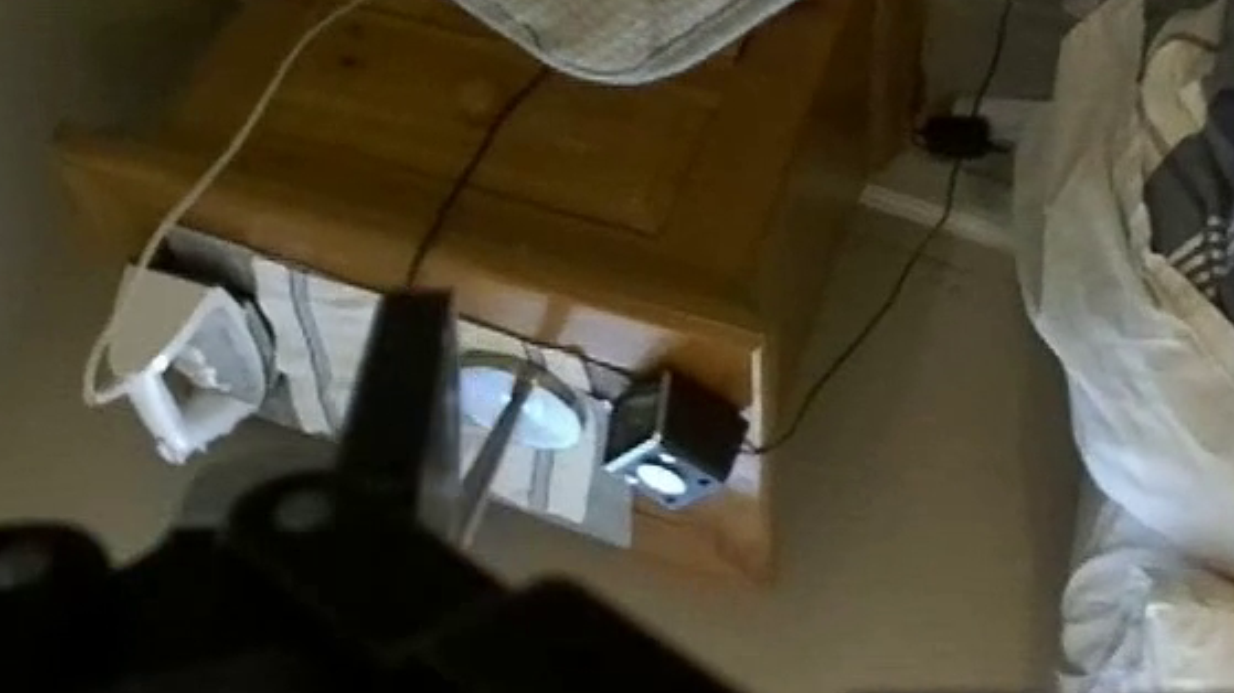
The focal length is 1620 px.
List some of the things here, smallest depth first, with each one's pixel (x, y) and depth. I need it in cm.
small black speaker: [676, 442], 127.3 cm
white lamp: [193, 363], 147.1 cm

